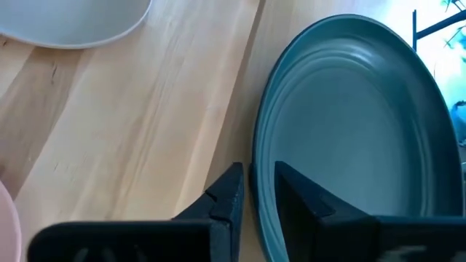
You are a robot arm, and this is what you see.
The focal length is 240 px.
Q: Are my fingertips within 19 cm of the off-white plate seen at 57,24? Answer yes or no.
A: no
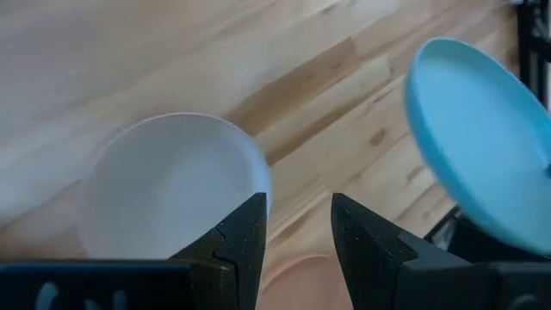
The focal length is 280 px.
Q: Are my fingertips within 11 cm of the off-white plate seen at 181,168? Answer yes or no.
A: no
